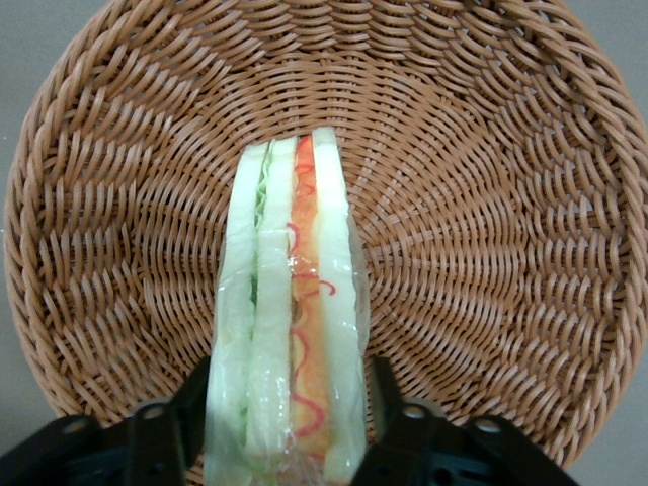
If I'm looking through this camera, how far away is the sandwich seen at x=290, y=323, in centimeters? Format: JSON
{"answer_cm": 12.8}
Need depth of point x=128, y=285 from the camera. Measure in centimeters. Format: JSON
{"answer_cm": 21.8}
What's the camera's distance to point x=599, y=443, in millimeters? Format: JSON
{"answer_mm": 246}
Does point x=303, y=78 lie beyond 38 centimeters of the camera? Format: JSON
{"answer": false}
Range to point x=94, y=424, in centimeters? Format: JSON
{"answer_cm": 11.0}
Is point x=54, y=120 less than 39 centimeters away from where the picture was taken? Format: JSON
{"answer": true}
